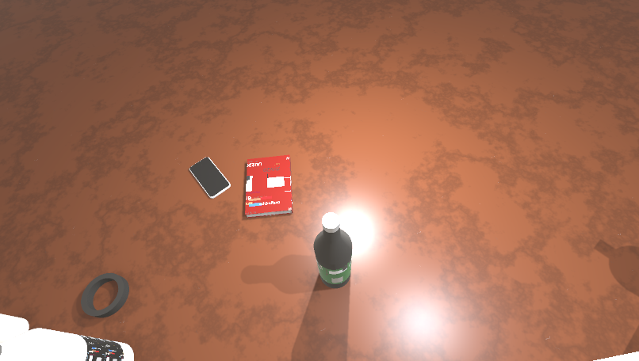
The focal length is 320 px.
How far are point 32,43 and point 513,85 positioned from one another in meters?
1.96

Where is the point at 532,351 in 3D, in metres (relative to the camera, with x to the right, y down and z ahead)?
(0.445, 0.359, 0.674)

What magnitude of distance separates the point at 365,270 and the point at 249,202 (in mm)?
360

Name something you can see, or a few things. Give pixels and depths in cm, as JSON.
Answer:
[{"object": "book", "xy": [269, 187], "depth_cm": 90.9}, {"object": "bottle", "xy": [333, 252], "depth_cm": 59.4}, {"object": "mug", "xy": [3, 328], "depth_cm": 70.6}, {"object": "phone", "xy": [209, 177], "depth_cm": 95.6}]

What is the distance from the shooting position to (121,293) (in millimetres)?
772

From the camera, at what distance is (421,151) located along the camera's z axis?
0.96m

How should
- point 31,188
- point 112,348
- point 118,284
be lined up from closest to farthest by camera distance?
point 112,348, point 118,284, point 31,188

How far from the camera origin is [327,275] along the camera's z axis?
682 millimetres

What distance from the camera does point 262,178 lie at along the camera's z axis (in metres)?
0.93

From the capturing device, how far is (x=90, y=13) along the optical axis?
1516 mm

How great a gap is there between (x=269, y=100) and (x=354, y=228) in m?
0.56

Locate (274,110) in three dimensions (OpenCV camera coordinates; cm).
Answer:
(-15.2, -23.8, 109.7)

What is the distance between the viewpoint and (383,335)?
709 millimetres

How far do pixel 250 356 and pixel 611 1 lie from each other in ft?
5.91

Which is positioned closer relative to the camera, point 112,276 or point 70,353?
point 70,353

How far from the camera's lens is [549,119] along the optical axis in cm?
99.9

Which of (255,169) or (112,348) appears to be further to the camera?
(255,169)

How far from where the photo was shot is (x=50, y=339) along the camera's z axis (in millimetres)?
524
